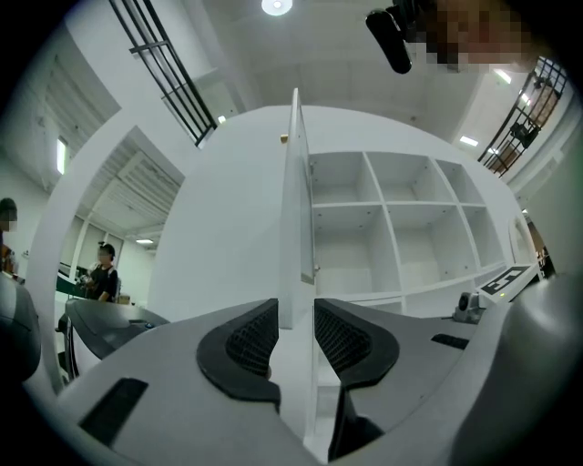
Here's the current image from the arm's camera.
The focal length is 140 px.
is the camera less than 20 in away from the surface at column 340, row 191 No.
As seen in the photo, which lies farther from the camera: the surface at column 222, row 283 or the surface at column 363, row 154? The surface at column 222, row 283.
How much is the distance from the surface at column 224, row 293 to the surface at column 363, row 154? Approximately 39.6 in.
camera to the surface at column 224, row 293 distance pls Approximately 26.0 in.
Does the surface at column 357, row 298 sit beyond the 7 in mark from the camera? Yes.
